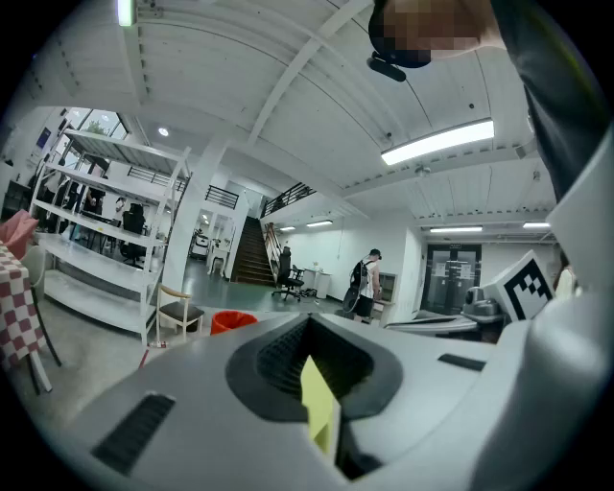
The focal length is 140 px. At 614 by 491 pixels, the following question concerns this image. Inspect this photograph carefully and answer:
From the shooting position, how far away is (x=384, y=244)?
308.7 cm

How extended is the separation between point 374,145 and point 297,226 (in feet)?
13.707

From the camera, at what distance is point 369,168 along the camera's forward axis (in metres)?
2.046

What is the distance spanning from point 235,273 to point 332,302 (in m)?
2.548

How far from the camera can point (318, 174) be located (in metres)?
2.486

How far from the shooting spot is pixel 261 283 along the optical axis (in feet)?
12.232

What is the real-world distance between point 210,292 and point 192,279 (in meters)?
0.688

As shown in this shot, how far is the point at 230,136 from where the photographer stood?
1.559 meters

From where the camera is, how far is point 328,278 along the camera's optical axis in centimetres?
398.0

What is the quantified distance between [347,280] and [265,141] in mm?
3459

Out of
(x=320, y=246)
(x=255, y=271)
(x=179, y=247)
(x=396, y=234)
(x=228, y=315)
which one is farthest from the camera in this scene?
(x=320, y=246)

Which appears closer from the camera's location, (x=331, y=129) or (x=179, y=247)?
(x=179, y=247)

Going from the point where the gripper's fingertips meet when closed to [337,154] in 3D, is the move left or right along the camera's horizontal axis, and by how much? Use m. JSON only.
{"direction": "right", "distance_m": 0.439}

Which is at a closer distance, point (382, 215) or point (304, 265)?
point (382, 215)

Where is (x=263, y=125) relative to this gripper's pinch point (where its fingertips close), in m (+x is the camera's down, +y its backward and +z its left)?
(-1.542, -1.313, 0.547)

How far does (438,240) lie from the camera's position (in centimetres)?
386.0

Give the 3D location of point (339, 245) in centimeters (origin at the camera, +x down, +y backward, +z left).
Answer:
(-4.3, -410.0, -91.0)

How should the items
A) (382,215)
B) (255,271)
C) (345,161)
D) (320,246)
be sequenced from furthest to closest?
(320,246) > (255,271) > (382,215) > (345,161)

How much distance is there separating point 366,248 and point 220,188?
6144 millimetres

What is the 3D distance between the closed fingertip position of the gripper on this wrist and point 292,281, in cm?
327.2

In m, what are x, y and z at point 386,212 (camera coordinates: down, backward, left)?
(-0.828, -3.204, -1.903)

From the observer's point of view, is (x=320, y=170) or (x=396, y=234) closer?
(x=320, y=170)

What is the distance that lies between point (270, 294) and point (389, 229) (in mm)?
3060

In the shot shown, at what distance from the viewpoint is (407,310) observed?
10.013 feet

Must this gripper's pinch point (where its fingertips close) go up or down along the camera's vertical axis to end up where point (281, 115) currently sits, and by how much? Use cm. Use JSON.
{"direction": "up", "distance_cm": 166.8}

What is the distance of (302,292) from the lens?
148.70 inches

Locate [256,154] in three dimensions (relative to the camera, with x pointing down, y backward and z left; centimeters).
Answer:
(-137.0, -188.3, 75.8)
